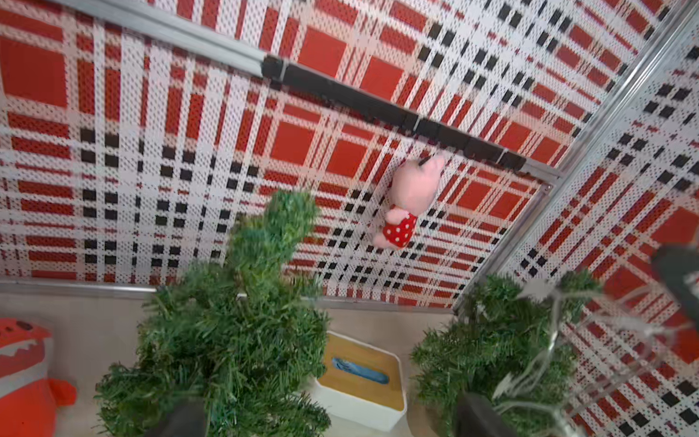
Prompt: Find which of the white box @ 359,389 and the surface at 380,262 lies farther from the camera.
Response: The more distant is the surface at 380,262.

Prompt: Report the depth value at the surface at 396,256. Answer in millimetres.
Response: Its depth is about 854mm.

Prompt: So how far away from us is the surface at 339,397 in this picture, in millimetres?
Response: Depth: 527mm.

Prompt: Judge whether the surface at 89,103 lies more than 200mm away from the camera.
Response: yes

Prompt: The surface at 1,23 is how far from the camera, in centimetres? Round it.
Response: About 36cm from the camera.

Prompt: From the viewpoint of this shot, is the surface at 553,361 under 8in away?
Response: no

